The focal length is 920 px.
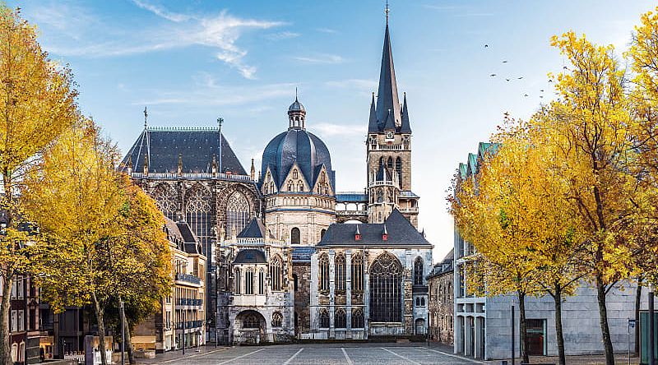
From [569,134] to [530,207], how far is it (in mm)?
4468

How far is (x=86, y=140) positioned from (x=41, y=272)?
9.13 meters

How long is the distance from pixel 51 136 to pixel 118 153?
13772mm

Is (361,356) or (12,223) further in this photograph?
(361,356)

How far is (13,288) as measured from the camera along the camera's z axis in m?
53.0

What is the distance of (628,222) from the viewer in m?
26.3

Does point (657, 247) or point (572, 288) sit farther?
point (572, 288)

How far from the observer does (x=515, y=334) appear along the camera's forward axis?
53.7m

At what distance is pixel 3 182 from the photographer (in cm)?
3269

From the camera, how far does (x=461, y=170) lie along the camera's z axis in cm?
6300

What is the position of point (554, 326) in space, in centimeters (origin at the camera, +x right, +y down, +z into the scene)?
(1298, 830, 5284)

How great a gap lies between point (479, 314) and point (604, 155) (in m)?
25.8

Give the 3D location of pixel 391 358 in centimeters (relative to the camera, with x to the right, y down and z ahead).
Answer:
(394, 1121, 5841)

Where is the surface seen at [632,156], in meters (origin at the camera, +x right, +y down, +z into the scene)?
(8.76, -0.75, 26.52)

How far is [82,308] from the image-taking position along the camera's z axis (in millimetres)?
66250

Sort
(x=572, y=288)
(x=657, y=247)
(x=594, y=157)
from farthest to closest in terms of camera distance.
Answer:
(x=572, y=288) → (x=594, y=157) → (x=657, y=247)

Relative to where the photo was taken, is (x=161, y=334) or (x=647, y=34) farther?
(x=161, y=334)

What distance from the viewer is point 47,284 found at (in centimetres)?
4581

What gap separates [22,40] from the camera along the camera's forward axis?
3281cm

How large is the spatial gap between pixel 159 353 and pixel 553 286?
42861 millimetres

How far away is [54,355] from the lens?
6341cm

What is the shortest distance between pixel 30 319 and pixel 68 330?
7.83 meters

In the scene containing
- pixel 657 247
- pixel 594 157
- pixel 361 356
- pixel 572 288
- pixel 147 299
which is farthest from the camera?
pixel 361 356
